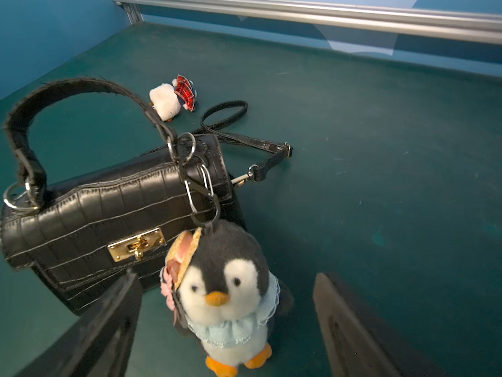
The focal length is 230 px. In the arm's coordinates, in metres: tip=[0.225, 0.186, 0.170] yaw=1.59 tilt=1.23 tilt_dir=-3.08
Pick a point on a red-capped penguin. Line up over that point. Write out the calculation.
Red-capped penguin: pixel (165, 99)
Spot straight below the gripper: (235, 337)
Offset right in the image ≈ -0.117 m
Offset up in the image ≈ 0.333 m
Image right, in the arm's axes = (cos(yaw), sin(yaw)) = (cos(1.59), sin(1.59)) = (-0.019, 1.000)
Image up, in the arm's axes = (-sin(yaw), cos(yaw)) = (-1.000, -0.019)
Move = offset right × image right + offset up × image up = -0.117 × (-0.019, 1.000) + 0.333 × (-1.000, -0.019) = (-0.331, -0.123) m
Goal = tip + move = (0.225, 0.186) + (-0.331, -0.123) = (-0.106, 0.063) m
Length of the move = √((-0.331)² + (-0.123)²) = 0.353 m
Lined up already (within 0.02 m)? 0.353 ≥ 0.02, so no
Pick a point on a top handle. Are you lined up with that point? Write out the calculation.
Top handle: pixel (64, 89)
Spot straight below the gripper: (235, 337)
Offset right in the image ≈ -0.111 m
Offset up in the image ≈ 0.118 m
Image right, in the arm's axes = (cos(yaw), sin(yaw)) = (cos(1.59), sin(1.59)) = (-0.019, 1.000)
Image up, in the arm's axes = (-sin(yaw), cos(yaw)) = (-1.000, -0.019)
Move = offset right × image right + offset up × image up = -0.111 × (-0.019, 1.000) + 0.118 × (-1.000, -0.019) = (-0.116, -0.113) m
Goal = tip + move = (0.225, 0.186) + (-0.116, -0.113) = (0.109, 0.073) m
Length of the move = √((-0.116)² + (-0.113)²) = 0.162 m
Lined up (within 0.02 m)? 0.162 ≥ 0.02, so no
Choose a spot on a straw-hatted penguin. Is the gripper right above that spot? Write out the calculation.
Straw-hatted penguin: pixel (227, 301)
Spot straight below the gripper: (235, 337)
Offset right in the image ≈ -0.003 m
Offset up in the image ≈ 0.013 m
Image right, in the arm's axes = (cos(yaw), sin(yaw)) = (cos(1.59), sin(1.59)) = (-0.019, 1.000)
Image up, in the arm's axes = (-sin(yaw), cos(yaw)) = (-1.000, -0.019)
Move = offset right × image right + offset up × image up = -0.003 × (-0.019, 1.000) + 0.013 × (-1.000, -0.019) = (-0.013, -0.003) m
Goal = tip + move = (0.225, 0.186) + (-0.013, -0.003) = (0.212, 0.183) m
Length of the move = √((-0.013)² + (-0.003)²) = 0.013 m
Lined up (within 0.02 m)? 0.013 < 0.02, so yes
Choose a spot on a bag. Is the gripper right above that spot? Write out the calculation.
Bag: pixel (93, 222)
Spot straight below the gripper: (235, 337)
Offset right in the image ≈ -0.103 m
Offset up in the image ≈ 0.060 m
Image right, in the arm's axes = (cos(yaw), sin(yaw)) = (cos(1.59), sin(1.59)) = (-0.019, 1.000)
Image up, in the arm's axes = (-sin(yaw), cos(yaw)) = (-1.000, -0.019)
Move = offset right × image right + offset up × image up = -0.103 × (-0.019, 1.000) + 0.060 × (-1.000, -0.019) = (-0.058, -0.104) m
Goal = tip + move = (0.225, 0.186) + (-0.058, -0.104) = (0.167, 0.082) m
Length of the move = √((-0.058)² + (-0.104)²) = 0.119 m
Lined up (within 0.02 m)? 0.119 ≥ 0.02, so no
